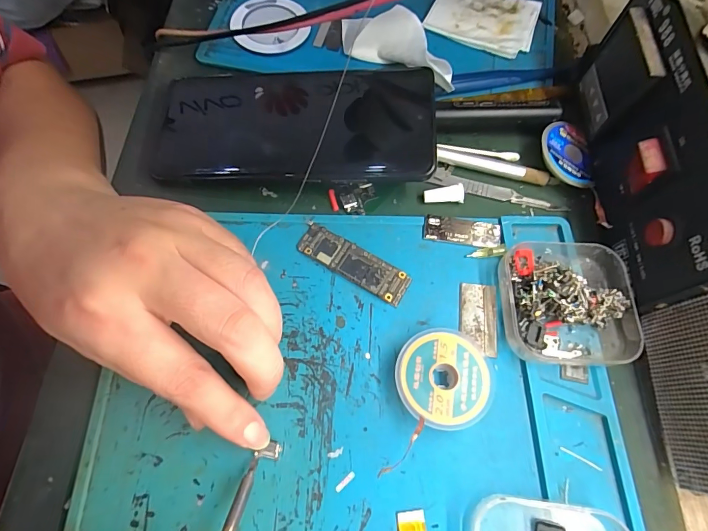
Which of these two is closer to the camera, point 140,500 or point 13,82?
point 140,500

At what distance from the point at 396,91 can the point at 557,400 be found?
0.19m

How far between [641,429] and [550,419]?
0.05m

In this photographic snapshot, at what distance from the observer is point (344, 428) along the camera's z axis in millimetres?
182

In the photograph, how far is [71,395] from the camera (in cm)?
18.7

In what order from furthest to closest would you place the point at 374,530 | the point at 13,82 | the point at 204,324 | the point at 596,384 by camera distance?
the point at 13,82 > the point at 596,384 > the point at 374,530 > the point at 204,324

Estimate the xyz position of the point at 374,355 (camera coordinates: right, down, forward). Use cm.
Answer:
(1.0, 4.6, 19.6)

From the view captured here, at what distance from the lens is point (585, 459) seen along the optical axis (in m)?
0.18

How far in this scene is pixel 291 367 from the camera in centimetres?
19.2

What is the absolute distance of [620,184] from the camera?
0.680ft

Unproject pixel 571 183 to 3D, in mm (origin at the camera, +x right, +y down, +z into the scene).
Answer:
(131, -49, 230)

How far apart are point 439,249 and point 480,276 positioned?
0.03 metres

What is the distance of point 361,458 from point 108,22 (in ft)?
4.61

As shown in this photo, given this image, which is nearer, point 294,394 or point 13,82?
point 294,394

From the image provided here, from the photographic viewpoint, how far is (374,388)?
18.9cm

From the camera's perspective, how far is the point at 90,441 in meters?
0.17

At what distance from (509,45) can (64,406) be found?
347mm

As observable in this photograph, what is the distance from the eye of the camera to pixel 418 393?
0.18 m

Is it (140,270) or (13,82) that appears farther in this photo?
(13,82)

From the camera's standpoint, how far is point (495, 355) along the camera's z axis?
19.6cm

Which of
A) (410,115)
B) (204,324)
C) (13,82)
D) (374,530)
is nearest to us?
(204,324)

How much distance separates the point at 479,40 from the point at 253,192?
0.20 m

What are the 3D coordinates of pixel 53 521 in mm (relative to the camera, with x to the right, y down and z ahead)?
(-130, 111, 165)
